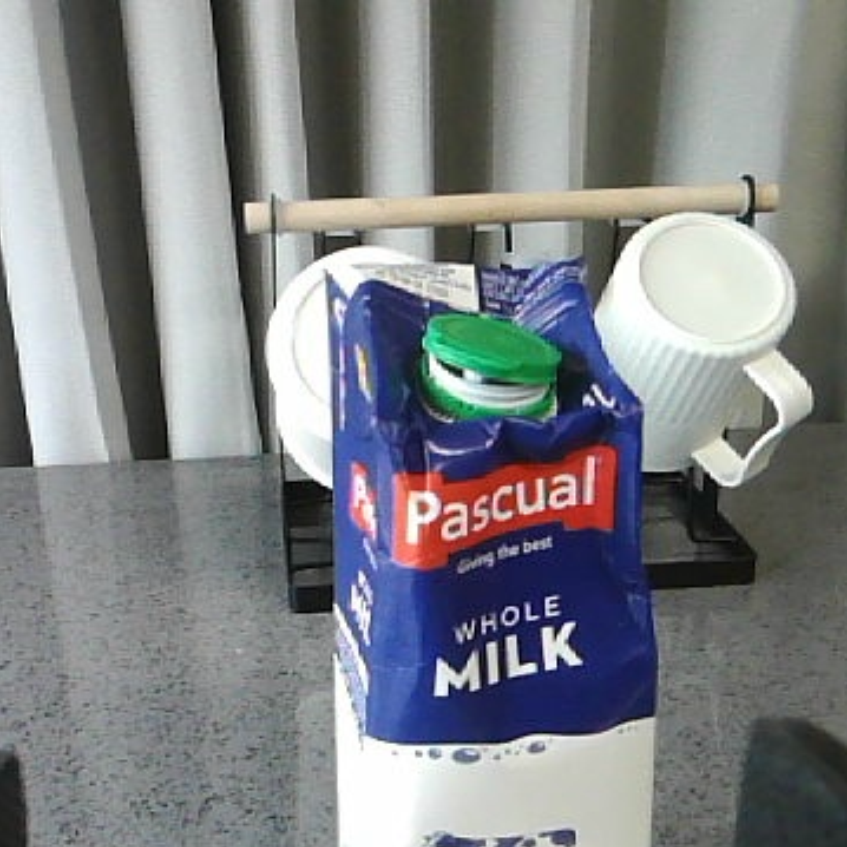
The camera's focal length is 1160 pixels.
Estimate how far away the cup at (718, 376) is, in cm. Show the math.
Real size ≈ 11.9 cm
Edge pixels: (667, 218), (751, 476)
Size in pixels = √((751 - 667)² + (476 - 218)²) = 271 px
Depth = focal length · real size / size in pixels = 1160 · 11.9 / 271 = 50.9 cm
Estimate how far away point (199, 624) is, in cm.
53.0
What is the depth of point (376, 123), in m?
0.654
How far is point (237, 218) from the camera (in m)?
0.673
